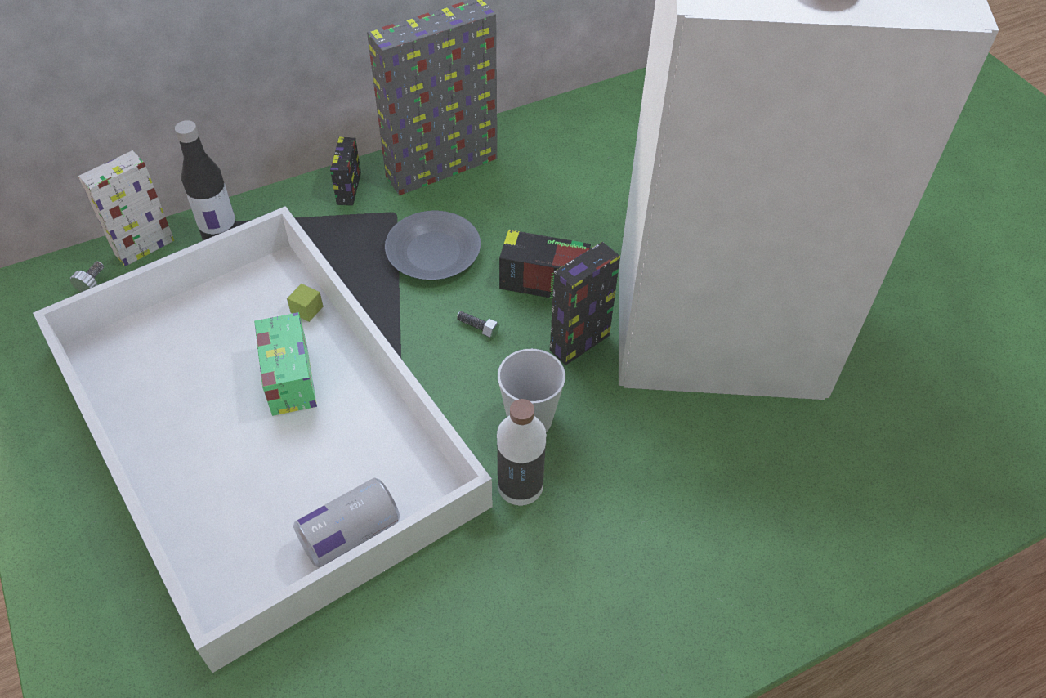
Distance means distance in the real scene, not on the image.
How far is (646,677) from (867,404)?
1.754 feet

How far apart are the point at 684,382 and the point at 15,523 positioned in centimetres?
93.2

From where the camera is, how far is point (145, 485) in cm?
130.5

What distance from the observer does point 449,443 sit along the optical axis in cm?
128.9

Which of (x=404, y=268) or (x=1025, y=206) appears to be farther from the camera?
(x=1025, y=206)

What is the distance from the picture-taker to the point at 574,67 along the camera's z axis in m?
2.051

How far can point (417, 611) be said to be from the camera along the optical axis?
1204 mm

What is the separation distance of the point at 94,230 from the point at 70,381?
565 mm

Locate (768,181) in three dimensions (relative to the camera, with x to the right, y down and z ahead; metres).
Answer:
(0.278, -0.189, 1.091)

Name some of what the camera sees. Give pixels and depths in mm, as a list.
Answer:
- box (583,302): 1355 mm

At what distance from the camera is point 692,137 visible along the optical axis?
1049mm

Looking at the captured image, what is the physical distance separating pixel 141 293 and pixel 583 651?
2.789ft

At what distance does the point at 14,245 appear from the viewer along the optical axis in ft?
5.683

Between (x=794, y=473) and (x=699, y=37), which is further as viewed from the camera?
(x=794, y=473)

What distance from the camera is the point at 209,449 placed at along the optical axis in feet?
4.397

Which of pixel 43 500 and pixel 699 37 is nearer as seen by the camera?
pixel 699 37

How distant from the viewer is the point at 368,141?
1.937 metres

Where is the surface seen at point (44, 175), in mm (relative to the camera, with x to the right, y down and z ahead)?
(-824, -299, 1660)
